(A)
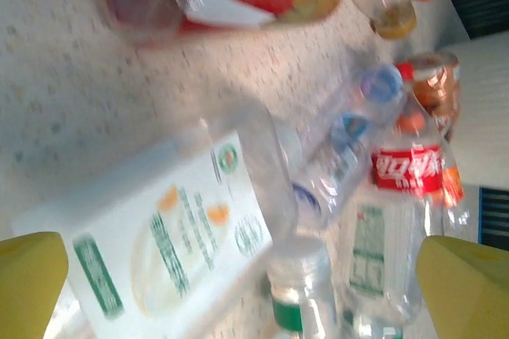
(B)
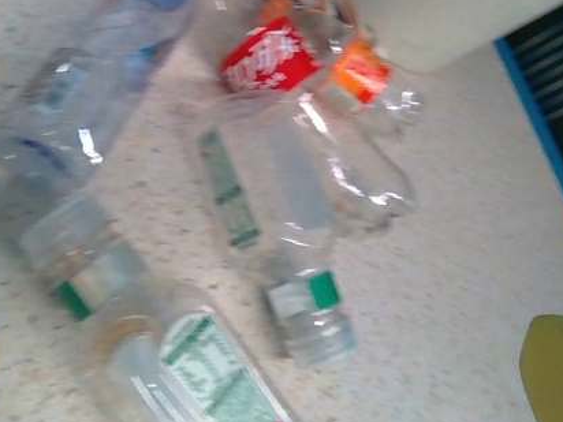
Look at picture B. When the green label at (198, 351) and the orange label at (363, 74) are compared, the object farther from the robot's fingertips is the orange label.
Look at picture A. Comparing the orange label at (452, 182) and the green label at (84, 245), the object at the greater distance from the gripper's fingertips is the orange label.
